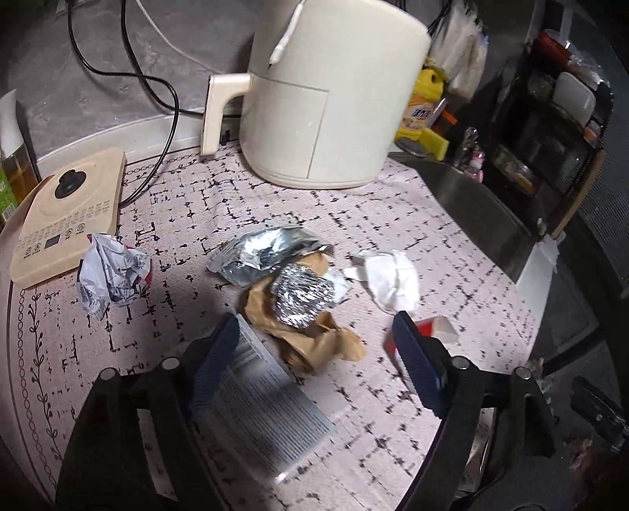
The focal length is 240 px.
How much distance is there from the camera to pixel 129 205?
0.230 meters

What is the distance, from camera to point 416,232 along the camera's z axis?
0.307m

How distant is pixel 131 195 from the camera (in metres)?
0.225

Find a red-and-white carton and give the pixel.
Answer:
(433, 330)

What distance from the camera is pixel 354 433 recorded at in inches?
5.50

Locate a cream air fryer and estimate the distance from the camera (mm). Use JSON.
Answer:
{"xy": [330, 90], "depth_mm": 203}

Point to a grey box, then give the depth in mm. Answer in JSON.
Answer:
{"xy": [267, 397], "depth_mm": 127}

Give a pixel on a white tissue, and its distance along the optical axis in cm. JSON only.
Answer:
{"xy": [393, 279], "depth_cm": 22.1}

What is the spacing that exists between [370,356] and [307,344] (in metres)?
0.079

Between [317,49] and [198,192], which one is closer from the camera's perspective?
[317,49]

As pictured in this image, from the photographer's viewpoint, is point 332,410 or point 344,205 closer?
point 332,410

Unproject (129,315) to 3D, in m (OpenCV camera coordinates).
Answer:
(-0.156, 0.054, 0.155)

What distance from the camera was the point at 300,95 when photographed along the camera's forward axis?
0.205 m

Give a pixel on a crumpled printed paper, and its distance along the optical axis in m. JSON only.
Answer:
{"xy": [110, 275], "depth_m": 0.131}

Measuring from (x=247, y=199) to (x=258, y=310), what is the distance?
6.31 inches

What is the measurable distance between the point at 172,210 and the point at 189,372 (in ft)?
0.751

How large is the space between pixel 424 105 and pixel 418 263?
466mm

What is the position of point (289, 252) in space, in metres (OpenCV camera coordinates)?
(-0.019, 0.001, 0.183)

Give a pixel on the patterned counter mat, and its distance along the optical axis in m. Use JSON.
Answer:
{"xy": [452, 252], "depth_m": 0.296}

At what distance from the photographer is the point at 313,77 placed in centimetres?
19.0

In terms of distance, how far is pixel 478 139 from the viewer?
533mm

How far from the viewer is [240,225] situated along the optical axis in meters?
0.249

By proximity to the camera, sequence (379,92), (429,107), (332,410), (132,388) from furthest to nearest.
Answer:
1. (429,107)
2. (379,92)
3. (332,410)
4. (132,388)
